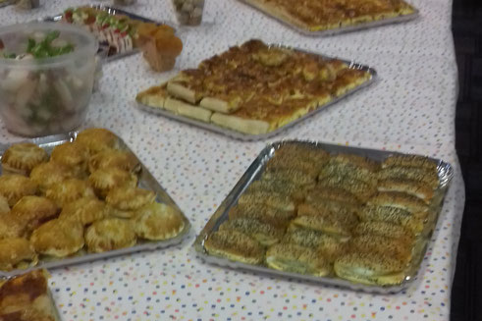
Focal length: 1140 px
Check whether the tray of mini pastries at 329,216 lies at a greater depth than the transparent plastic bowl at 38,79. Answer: no
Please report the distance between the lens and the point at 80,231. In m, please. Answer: 1.40 metres
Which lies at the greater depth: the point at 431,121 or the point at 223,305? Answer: the point at 431,121
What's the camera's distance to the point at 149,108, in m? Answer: 1.72 metres
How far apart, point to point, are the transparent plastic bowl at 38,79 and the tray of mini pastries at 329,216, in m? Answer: 0.48 metres
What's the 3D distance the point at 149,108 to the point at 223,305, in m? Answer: 0.52 metres
